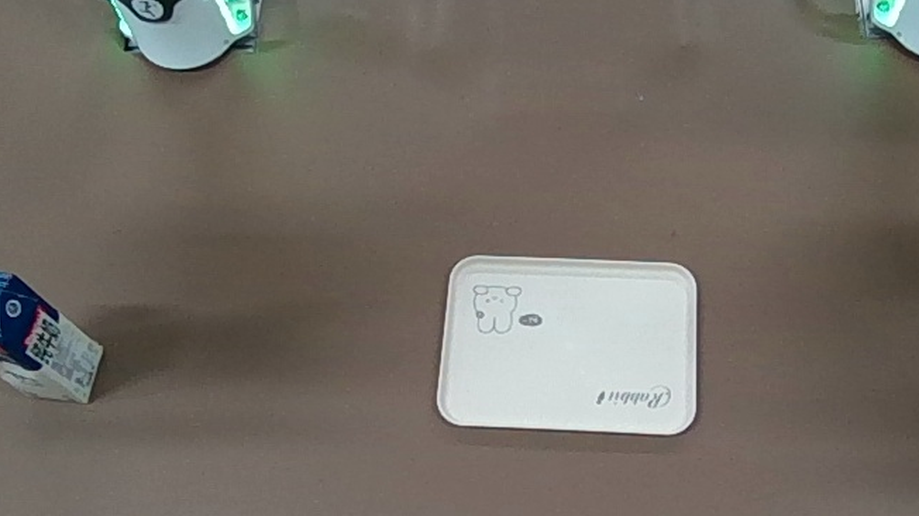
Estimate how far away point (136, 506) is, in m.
1.07
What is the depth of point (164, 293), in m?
1.17
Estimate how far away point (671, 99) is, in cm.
124.9
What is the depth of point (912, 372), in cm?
111.0
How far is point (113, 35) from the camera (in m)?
1.29
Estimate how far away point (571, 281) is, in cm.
115.8
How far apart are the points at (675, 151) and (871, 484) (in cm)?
49.1
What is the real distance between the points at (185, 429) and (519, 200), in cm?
49.7
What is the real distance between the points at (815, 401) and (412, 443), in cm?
47.9
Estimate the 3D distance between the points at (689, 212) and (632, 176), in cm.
9.0
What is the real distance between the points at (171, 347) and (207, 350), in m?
0.05
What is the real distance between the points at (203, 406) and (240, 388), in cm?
4.8
